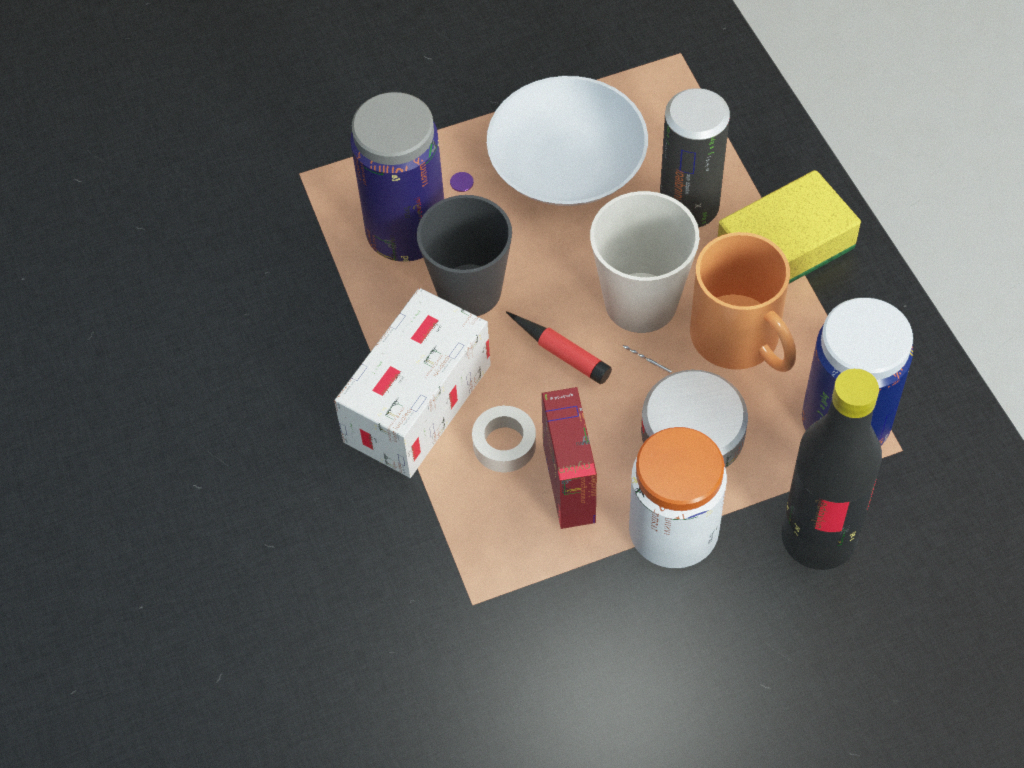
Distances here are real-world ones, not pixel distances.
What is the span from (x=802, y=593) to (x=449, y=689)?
0.28 m

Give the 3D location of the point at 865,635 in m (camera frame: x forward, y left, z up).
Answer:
(1.443, -0.272, -0.193)

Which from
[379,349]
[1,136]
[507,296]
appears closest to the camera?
[379,349]

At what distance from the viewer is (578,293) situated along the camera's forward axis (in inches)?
63.41

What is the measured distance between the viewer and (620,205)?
1544 mm

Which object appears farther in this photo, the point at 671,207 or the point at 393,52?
the point at 393,52

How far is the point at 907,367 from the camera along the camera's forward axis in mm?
1430

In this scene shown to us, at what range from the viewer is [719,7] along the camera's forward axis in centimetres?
177.1

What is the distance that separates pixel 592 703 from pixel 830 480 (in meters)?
0.25

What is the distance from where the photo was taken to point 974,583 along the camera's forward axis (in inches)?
57.56

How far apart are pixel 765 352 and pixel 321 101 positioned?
0.48m

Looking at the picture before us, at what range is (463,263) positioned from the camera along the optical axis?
1.62 m

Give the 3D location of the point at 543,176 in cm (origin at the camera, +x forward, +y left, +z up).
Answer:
(167.0, -2.8, 18.5)

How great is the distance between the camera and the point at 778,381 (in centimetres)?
156.0

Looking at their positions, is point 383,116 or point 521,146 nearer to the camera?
point 383,116

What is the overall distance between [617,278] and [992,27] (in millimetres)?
1322

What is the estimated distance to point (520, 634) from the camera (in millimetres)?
1451
